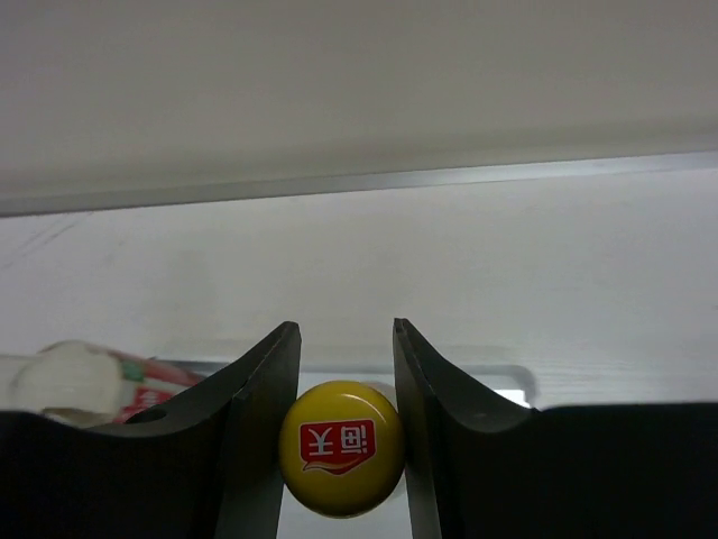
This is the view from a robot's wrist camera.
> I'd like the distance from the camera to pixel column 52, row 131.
46.6 cm
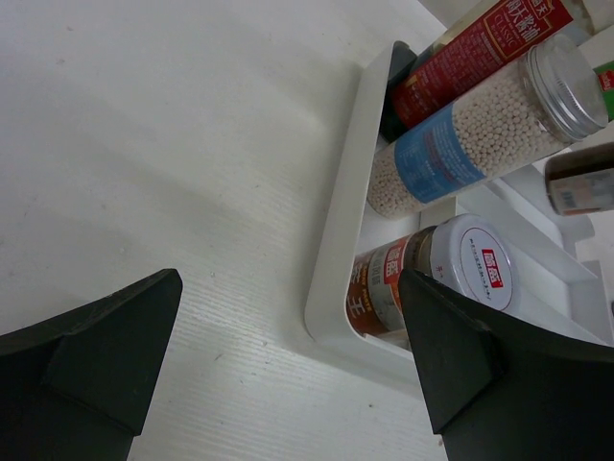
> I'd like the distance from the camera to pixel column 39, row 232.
17.5 cm
